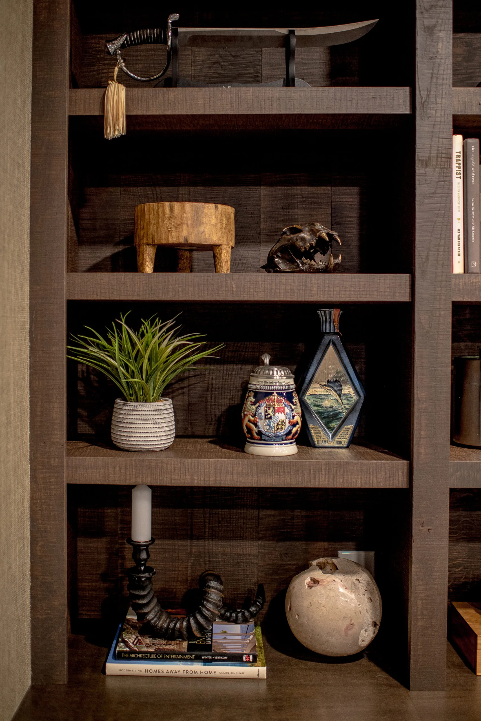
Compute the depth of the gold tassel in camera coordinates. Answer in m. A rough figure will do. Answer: roughly 1.4m
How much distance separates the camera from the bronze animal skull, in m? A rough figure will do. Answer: roughly 1.5m
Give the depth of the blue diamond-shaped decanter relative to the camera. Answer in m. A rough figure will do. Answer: roughly 1.5m
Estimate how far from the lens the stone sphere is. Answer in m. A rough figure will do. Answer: roughly 1.4m
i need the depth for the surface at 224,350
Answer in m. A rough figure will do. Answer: roughly 1.6m
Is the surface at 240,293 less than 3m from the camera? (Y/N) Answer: Y
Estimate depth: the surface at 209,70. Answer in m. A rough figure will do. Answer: roughly 1.6m
